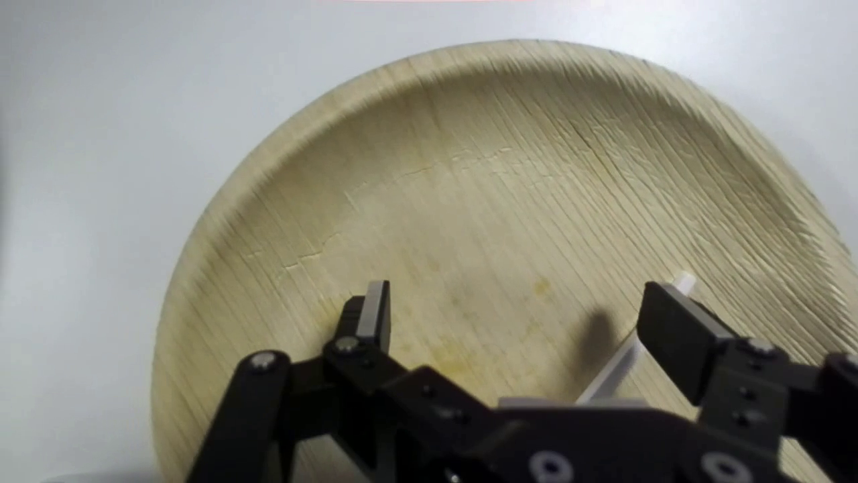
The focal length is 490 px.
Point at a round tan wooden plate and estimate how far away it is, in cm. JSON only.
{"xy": [517, 175], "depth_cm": 18.2}
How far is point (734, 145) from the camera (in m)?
0.166
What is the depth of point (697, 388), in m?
0.135
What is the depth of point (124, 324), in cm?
19.5
